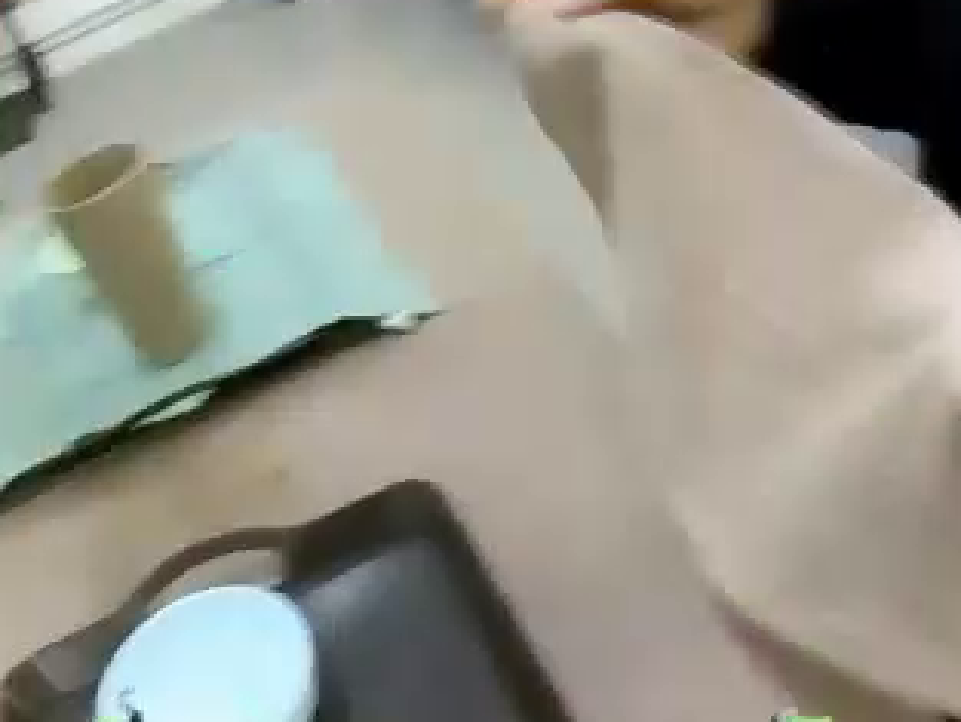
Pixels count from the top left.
Question: With the gripper opened to 9 cm, will the tan cup at <105, 198> fit between the fingers? Answer yes or no.
Answer: yes

Question: How long is it, the tan cup at <105, 198>? Tell me briefly.
Answer: It measures roughly 16.5 cm.

